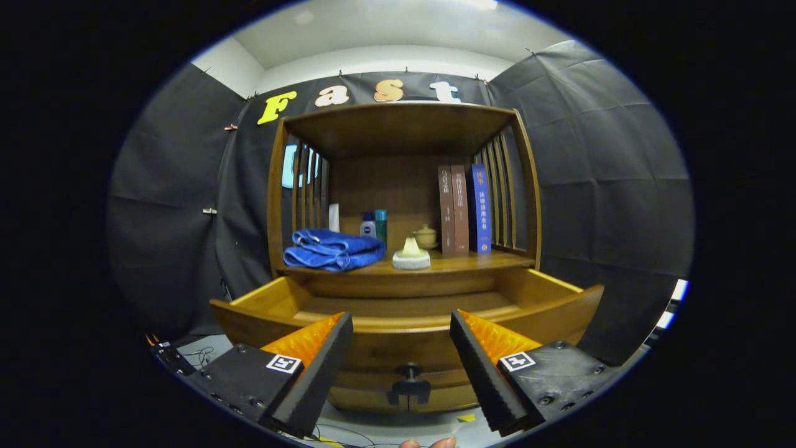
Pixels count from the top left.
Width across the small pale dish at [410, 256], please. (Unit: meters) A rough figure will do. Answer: Approx. 0.07 meters
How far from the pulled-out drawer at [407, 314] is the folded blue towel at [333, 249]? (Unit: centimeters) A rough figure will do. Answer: Approx. 21 centimeters
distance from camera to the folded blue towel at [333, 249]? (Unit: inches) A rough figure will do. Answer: Approx. 15 inches
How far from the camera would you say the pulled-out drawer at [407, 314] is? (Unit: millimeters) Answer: Approx. 376 millimeters
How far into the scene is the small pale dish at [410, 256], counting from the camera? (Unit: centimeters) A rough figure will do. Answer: Approx. 38 centimeters
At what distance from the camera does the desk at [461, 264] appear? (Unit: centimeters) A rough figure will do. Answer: Approx. 39 centimeters
